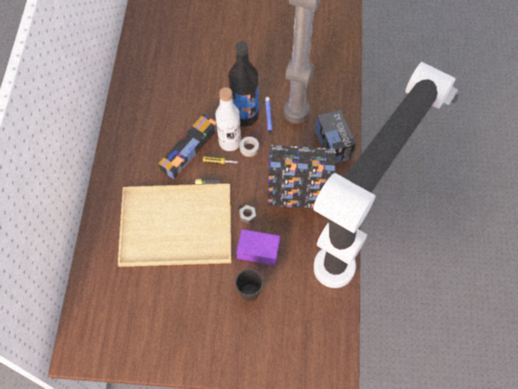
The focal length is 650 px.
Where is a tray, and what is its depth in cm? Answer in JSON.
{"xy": [175, 225], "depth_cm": 168.8}
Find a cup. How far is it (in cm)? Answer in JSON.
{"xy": [248, 284], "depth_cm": 161.6}
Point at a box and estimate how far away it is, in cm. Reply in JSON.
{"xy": [299, 174], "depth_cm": 154.8}
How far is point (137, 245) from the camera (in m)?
1.665
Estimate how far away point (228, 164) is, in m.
1.769
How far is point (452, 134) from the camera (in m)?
2.555
